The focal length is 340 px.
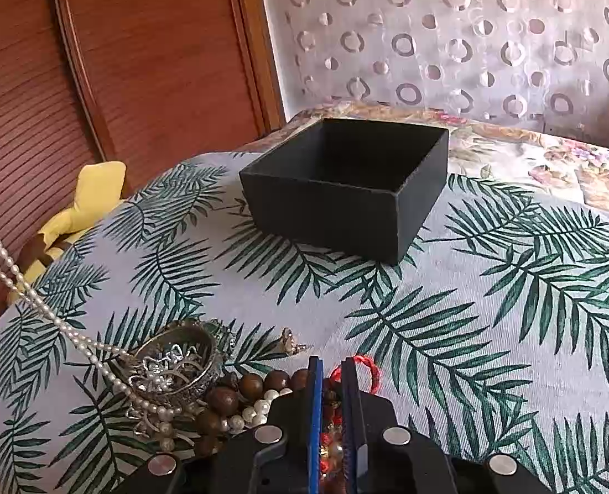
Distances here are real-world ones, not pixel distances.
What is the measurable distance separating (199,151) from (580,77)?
197.8 cm

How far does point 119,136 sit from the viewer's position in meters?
0.867

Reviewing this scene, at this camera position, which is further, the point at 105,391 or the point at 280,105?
the point at 280,105

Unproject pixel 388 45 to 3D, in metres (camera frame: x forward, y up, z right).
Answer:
(1.765, 1.244, 0.473)

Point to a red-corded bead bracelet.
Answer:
[361,365]

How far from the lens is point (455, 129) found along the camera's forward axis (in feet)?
3.826

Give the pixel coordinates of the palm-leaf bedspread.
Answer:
(527, 354)

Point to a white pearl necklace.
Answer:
(35,299)

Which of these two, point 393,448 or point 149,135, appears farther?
point 149,135

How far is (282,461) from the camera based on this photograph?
7.0cm

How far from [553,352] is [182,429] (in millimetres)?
210

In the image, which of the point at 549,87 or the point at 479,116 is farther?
the point at 479,116

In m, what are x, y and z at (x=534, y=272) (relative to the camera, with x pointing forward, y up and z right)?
(0.194, -0.014, 0.156)

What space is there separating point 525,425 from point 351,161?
27.3cm

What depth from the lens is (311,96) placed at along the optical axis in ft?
7.318

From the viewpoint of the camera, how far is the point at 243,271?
0.253m

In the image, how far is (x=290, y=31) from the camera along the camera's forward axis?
1.979 meters

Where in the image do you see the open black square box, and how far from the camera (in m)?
(350, 188), 0.205 m

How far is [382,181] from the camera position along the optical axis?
31.3 cm

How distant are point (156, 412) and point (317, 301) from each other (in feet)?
0.390

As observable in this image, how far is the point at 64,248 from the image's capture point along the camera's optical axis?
55.3 cm
